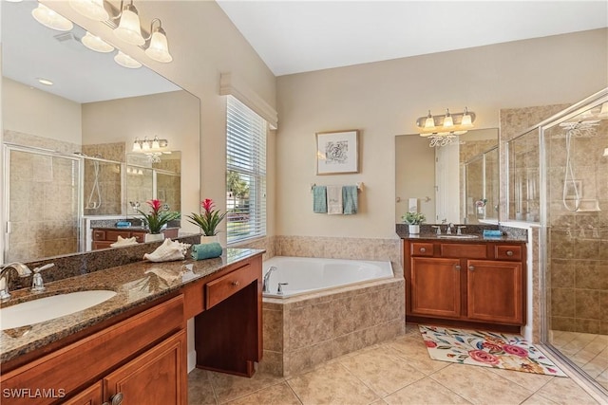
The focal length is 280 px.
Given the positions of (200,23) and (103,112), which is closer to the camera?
(103,112)

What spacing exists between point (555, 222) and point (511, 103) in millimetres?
1295

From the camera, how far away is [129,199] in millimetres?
1506

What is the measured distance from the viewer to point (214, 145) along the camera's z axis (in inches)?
87.3

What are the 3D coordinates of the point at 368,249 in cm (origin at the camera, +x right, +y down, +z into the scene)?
(74, 54, 317)

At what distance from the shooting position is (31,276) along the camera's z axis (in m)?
1.02

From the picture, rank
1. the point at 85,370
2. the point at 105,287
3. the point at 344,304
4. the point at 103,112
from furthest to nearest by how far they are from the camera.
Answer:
the point at 344,304 > the point at 103,112 > the point at 105,287 > the point at 85,370

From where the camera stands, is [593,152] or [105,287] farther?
[593,152]

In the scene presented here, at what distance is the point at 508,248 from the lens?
8.00 feet

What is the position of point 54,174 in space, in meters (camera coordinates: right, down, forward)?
(-1.02, -0.12, 1.13)

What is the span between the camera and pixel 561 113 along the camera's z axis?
7.04ft

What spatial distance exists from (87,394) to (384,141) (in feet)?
10.1

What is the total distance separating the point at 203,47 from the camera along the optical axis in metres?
2.09

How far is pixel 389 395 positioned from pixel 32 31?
2.49 metres

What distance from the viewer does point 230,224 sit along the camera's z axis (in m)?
2.51

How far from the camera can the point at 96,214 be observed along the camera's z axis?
1311 millimetres

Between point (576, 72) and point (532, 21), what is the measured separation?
725 mm

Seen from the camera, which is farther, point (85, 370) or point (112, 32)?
point (112, 32)

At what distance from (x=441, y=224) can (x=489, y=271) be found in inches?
27.1

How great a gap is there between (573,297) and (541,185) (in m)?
0.98

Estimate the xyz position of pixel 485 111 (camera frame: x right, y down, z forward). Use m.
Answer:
(1.92, -0.96, 2.92)

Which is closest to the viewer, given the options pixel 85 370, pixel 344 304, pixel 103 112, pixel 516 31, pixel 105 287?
pixel 85 370

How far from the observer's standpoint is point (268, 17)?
7.90ft
